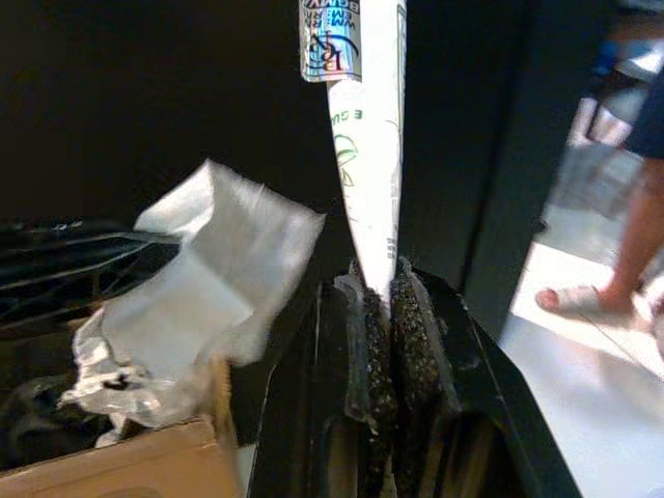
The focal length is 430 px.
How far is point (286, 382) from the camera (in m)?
0.065
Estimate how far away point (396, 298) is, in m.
0.081
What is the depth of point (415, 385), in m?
0.064
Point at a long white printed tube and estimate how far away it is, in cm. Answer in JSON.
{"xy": [367, 108], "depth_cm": 9.5}
